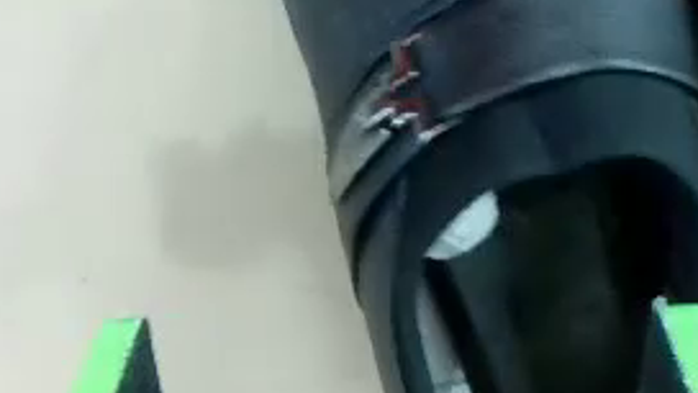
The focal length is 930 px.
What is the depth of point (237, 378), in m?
0.255
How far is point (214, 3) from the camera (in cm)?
24.2
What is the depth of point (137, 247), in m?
0.247
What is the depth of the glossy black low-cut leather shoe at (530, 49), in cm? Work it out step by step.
Physical size ≈ 8.0 cm
Opposite edges: (318, 101), (685, 12)
Apparent size = √((685 − 318)² + (101 − 12)²) = 378 px
Depth = focal length × physical size ÷ apparent size = 930 × 8.0 ÷ 378 = 19.7 cm
